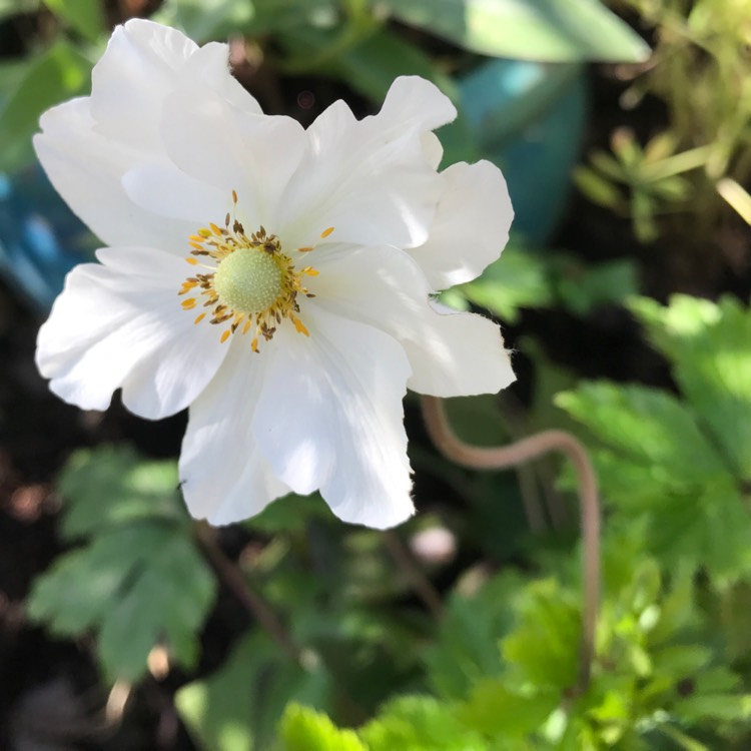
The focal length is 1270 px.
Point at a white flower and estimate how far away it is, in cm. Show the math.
Location: (266, 276)
Edge pixels: (94, 68), (411, 513)
Apparent size = √((411 - 94)² + (513 - 68)²) = 546 px
True size ≈ 7.7 cm
Distance = focal length × true size / apparent size = 1270 × 7.7 / 546 = 17.9 cm
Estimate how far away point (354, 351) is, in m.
0.180
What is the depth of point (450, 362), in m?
0.176
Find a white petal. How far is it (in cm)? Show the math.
Location: (337, 419)
Edge pixels: (307, 310), (373, 527)
Apparent size = √((373 - 307)² + (527 - 310)²) = 227 px
True size ≈ 3.2 cm
Distance = focal length × true size / apparent size = 1270 × 3.2 / 227 = 17.9 cm
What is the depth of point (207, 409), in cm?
18.9
